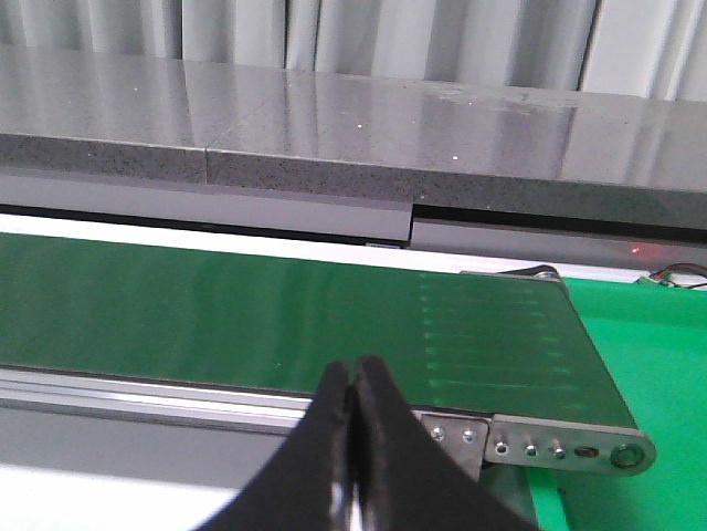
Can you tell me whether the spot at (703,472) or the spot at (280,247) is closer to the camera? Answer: The spot at (703,472).
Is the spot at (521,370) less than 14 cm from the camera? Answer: Nope.
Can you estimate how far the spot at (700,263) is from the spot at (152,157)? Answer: 58.8 cm.
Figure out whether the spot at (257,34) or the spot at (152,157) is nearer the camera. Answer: The spot at (152,157).
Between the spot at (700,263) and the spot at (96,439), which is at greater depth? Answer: The spot at (700,263).
